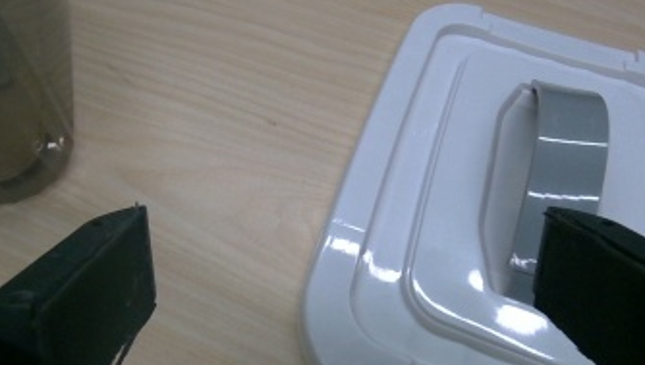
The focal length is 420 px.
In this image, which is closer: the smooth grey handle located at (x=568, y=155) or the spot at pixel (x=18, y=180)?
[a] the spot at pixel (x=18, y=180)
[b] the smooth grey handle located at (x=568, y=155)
[b] the smooth grey handle located at (x=568, y=155)
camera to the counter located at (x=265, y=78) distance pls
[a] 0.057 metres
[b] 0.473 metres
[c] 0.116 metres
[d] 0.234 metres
[d] 0.234 metres
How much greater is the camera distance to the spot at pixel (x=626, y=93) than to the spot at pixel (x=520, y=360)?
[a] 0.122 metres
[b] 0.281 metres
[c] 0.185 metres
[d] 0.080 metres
[d] 0.080 metres
